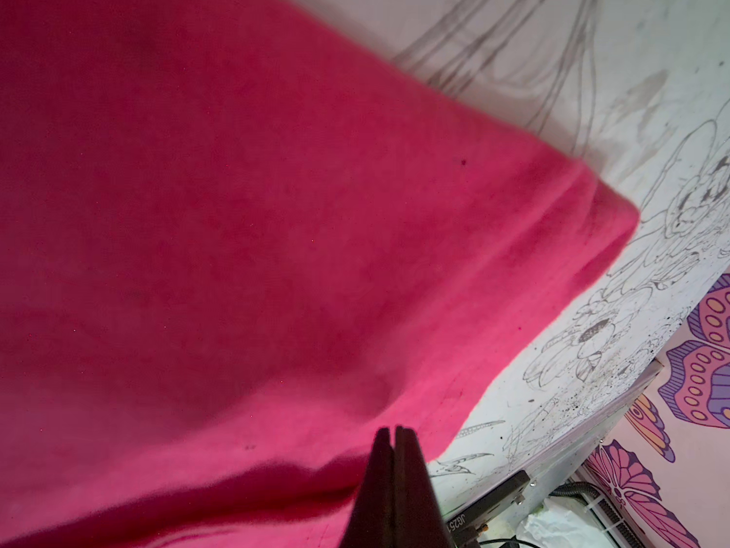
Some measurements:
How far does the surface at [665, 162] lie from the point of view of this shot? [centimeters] 10.5 cm
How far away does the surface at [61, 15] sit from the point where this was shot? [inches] 1.5 in
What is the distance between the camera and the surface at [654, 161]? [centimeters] 10.2 cm
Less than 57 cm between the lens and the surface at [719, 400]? Yes
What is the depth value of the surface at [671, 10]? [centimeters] 6.8 cm
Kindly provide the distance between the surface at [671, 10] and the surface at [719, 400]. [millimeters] 434 mm
